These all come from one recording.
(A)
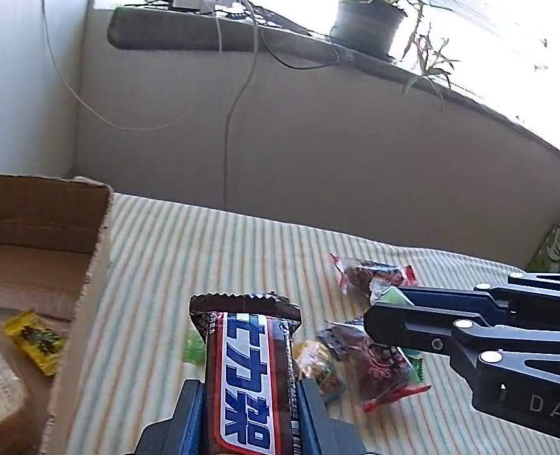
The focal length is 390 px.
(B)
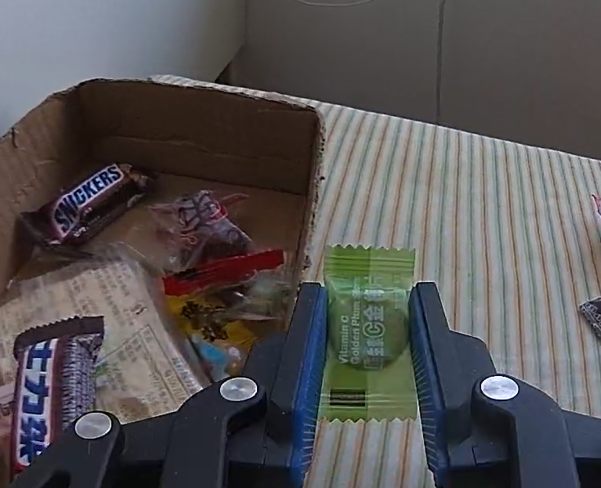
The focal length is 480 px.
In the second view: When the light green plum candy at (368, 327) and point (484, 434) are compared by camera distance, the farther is the light green plum candy at (368, 327).
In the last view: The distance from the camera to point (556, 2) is 0.530 metres.
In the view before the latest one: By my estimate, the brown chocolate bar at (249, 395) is 0.102 metres from the camera.
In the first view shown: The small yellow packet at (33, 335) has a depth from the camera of 0.190 metres.
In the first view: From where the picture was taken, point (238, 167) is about 0.724 metres away.
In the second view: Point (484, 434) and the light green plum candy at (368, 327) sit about 0.047 metres from each other.
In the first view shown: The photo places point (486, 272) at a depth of 0.445 metres.
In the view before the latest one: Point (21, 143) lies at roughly 0.448 metres from the camera.
